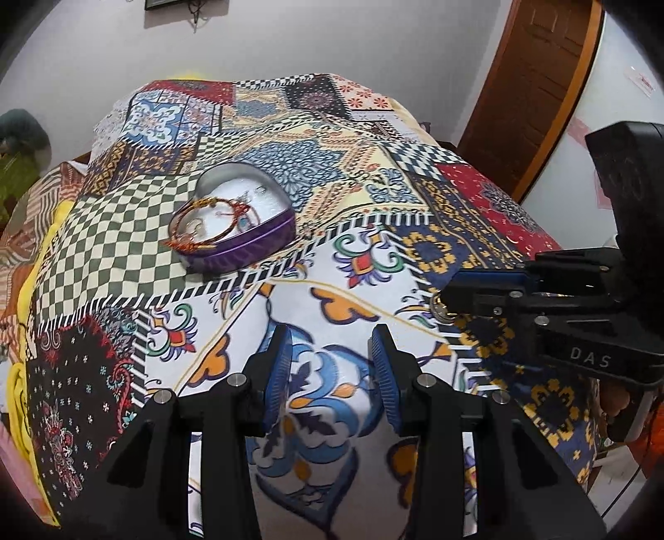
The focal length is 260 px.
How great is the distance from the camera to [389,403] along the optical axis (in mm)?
80

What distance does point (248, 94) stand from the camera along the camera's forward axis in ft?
1.814

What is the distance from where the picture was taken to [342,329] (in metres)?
0.134

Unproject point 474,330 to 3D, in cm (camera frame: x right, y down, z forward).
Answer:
(8.8, 3.9, 13.8)

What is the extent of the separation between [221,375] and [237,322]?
3.8 cm

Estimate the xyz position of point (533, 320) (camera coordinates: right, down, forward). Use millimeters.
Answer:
(89, 24, 86)

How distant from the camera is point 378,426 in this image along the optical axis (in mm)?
98

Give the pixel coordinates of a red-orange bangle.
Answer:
[199,224]

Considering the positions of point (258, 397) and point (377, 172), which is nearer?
point (258, 397)

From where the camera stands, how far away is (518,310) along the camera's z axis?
9.9cm

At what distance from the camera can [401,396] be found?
73 mm

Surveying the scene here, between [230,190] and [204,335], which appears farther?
[230,190]

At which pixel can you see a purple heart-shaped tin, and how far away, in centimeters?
(245, 249), 17.8 centimeters

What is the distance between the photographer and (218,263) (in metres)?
0.177

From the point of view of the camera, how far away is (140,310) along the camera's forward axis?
0.496ft

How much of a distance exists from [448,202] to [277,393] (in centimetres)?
25.7

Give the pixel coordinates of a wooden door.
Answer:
(535, 83)

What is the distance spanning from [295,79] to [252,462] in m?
0.830

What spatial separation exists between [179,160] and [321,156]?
22.5 cm
